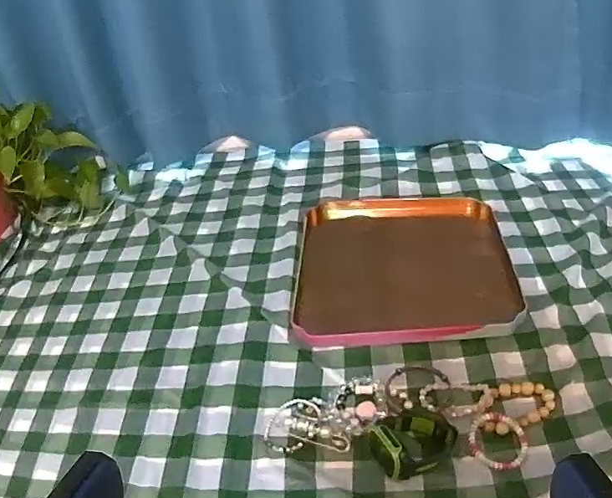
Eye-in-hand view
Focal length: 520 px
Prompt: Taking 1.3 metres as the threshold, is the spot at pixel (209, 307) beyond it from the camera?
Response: nope

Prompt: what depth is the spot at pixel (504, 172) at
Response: 75.7 centimetres

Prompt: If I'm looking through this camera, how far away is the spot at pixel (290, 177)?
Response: 82.4 centimetres

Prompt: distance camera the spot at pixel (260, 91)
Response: 81.6 centimetres

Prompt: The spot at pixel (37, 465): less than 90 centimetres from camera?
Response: yep

